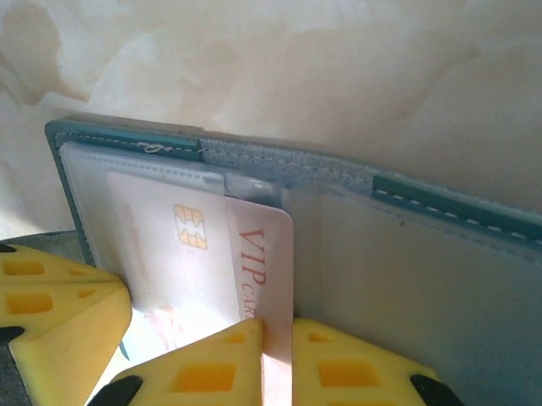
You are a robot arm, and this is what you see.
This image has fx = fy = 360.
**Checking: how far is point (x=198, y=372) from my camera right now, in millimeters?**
roughly 71 millimeters

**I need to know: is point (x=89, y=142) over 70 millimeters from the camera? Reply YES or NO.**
YES

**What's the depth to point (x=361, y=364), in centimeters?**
roughly 7.0 centimeters

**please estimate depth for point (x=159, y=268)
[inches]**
roughly 4.2 inches

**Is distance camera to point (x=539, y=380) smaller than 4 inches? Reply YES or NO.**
YES

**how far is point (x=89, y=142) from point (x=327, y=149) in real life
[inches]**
roughly 2.8 inches

